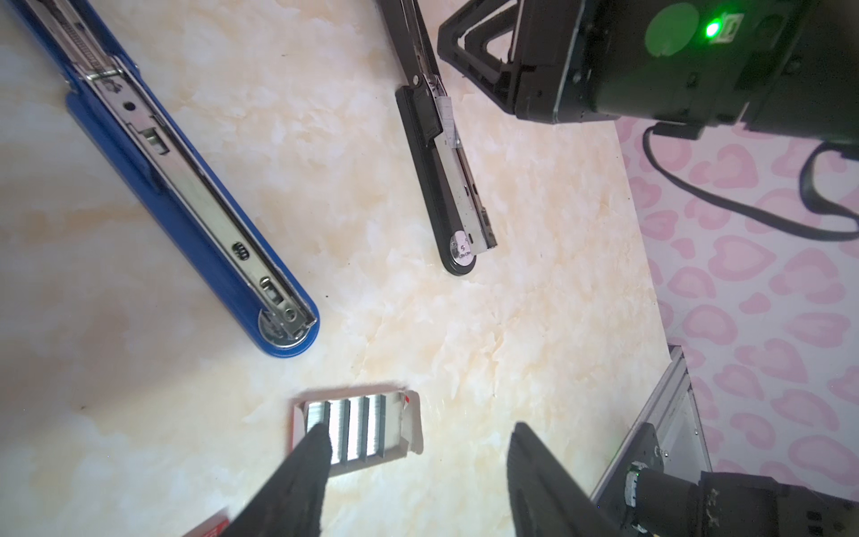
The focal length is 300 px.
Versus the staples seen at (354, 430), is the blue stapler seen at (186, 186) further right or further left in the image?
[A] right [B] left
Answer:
[B] left
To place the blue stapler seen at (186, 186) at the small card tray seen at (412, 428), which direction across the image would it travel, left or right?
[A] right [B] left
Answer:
[A] right
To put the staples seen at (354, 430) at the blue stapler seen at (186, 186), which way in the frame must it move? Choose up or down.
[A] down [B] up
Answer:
[B] up
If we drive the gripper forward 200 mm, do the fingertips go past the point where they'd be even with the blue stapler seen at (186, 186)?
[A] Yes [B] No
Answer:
[A] Yes
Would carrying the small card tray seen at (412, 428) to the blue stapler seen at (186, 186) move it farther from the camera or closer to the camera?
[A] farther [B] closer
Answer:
[B] closer
